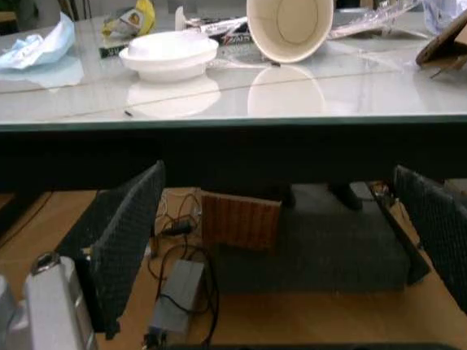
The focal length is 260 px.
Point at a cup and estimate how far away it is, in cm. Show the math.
Position in the image: (290, 14)
Opposite edges: (246, 16), (333, 16)
Apparent size = 333 - 246 = 87 px
Real size ~ 9.2 cm
Depth = focal length * real size / apparent size = 260 * 9.2 / 87 = 27.5 cm
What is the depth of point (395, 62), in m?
0.294
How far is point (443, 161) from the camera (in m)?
0.191
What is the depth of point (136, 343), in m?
0.901
